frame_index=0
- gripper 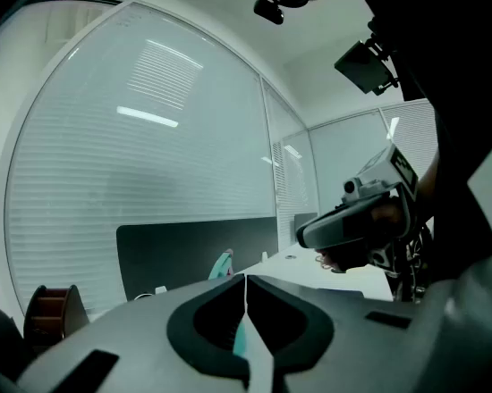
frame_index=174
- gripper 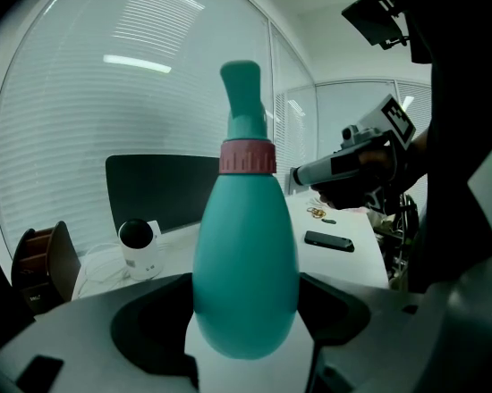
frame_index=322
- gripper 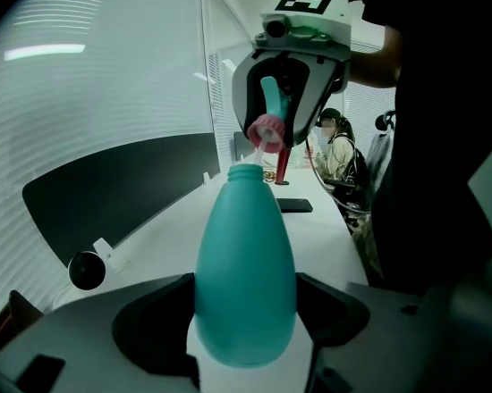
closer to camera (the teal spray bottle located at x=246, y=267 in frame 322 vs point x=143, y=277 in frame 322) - The teal spray bottle located at x=246, y=267 in frame 322
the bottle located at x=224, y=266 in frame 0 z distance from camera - 8 inches
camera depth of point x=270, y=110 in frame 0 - 43 inches
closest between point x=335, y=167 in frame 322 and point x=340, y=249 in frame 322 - Point x=340, y=249 in frame 322
